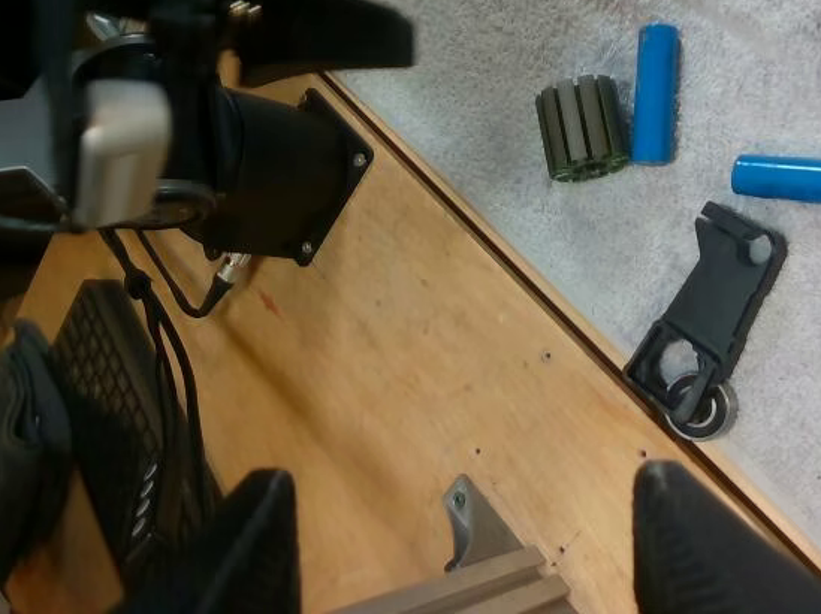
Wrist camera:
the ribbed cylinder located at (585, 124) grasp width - 1.7 inches.
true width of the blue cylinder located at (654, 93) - 0.8 inches.
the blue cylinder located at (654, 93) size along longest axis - 2.6 inches.
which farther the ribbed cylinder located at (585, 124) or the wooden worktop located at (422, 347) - The wooden worktop.
